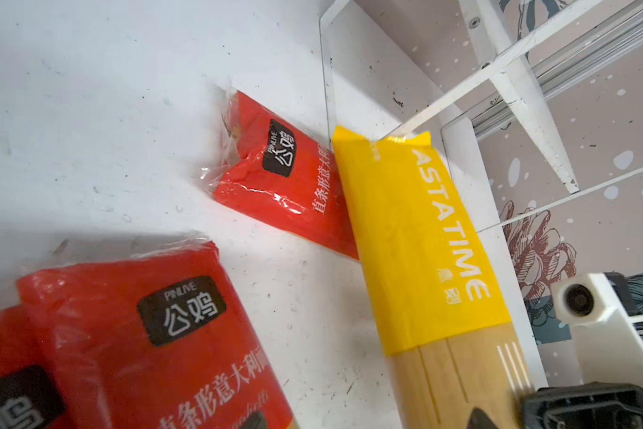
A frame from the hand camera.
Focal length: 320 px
(1) In a horizontally flipped copy of this photo, which side would the top yellow pack near (434, 291) be on compared with the red spaghetti pack near (281, 186), right or left?
Solution: left
(2) To shift a zoomed-in viewing window from the red spaghetti pack near (281, 186) over to the top yellow pack near (434, 291), would the window move right or left?
Solution: right
(3) Printing this photo line by line beginning at the top, would the red spaghetti pack near (281, 186) start printing later than the top yellow pack near (434, 291)?
Solution: no
